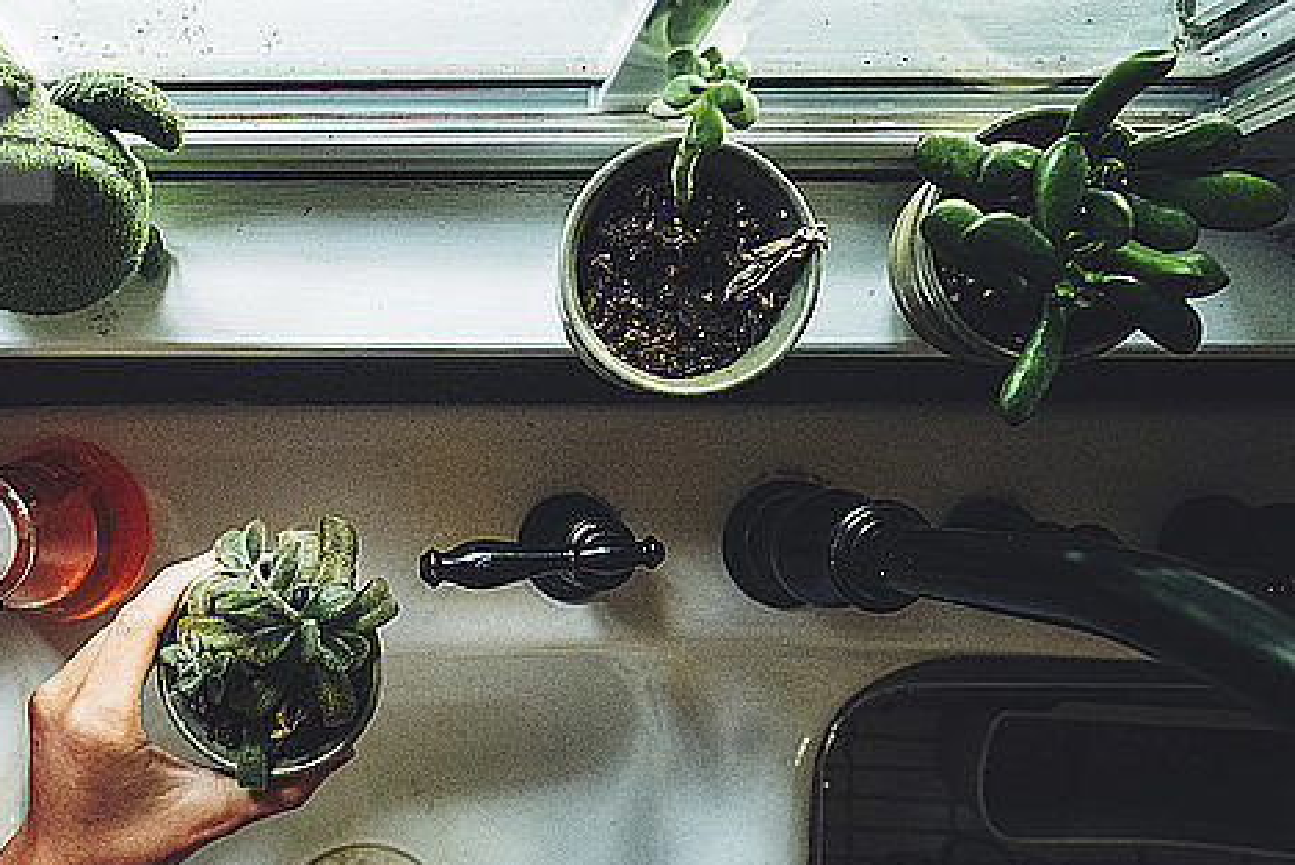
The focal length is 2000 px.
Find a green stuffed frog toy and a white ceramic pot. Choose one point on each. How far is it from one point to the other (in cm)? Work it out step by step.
Green stuffed frog toy: at (9, 175), depth ~ 68.5 cm
White ceramic pot: at (711, 169), depth ~ 74.6 cm
Gap in the image plane ~ 24.8 cm
Depth gap = 74.6 - 68.5 = 6.1 cm
Distance = sqrt(gap in the image plane**2 + depth gap**2) = sqrt(24.8**2 + 6.1**2) = 25.5 cm
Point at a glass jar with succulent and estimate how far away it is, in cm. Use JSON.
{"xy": [1072, 233], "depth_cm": 70.1}
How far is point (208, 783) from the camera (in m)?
0.786
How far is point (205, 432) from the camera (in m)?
0.872
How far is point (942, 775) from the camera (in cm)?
98.6
